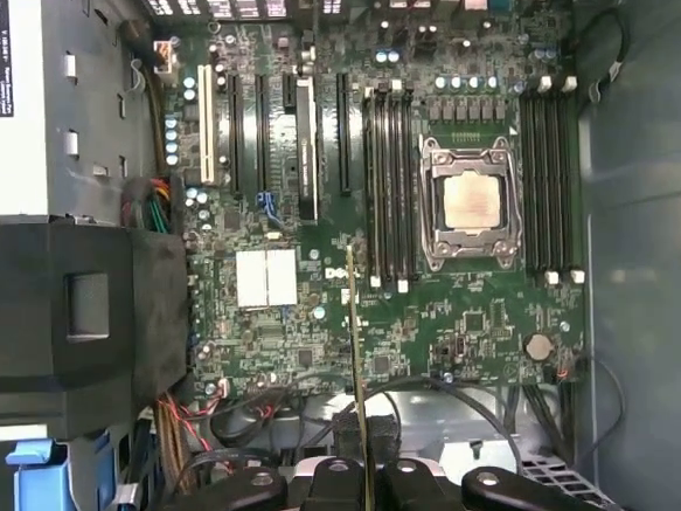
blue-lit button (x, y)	blue-lit button not visible
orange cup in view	false
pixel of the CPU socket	[470, 201]
